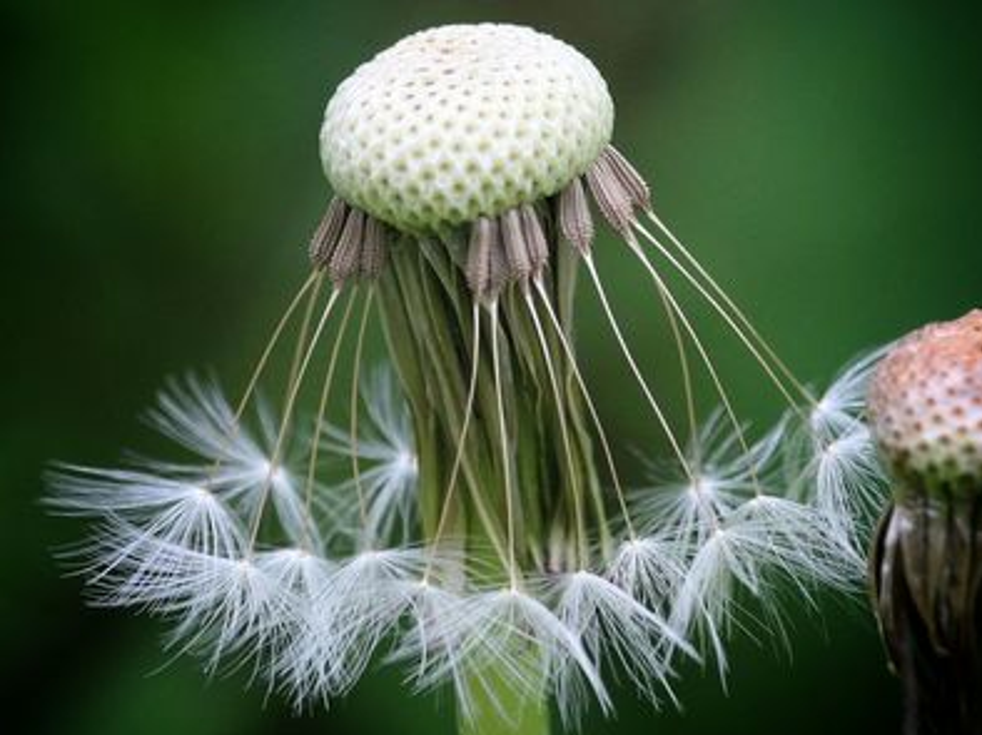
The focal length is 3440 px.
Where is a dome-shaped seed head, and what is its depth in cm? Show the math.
Position in the image: (464, 125)
Endpoints: (322, 155), (609, 93)
Size in the image = √((609 - 322)² + (155 - 93)²) = 294 px
Actual size ≈ 1.3 cm
Depth = focal length · actual size / size in the image = 3440 · 1.3 / 294 = 15.2 cm
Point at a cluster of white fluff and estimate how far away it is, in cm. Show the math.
Position in the image: (432, 599)
Endpoints: (73, 554), (858, 554)
Size in the image = 858 - 73 = 785 px
Actual size ≈ 3.7 cm
Depth = focal length · actual size / size in the image = 3440 · 3.7 / 785 = 16.2 cm
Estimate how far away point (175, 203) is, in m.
0.204
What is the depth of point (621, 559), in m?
0.159
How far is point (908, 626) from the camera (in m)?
0.140
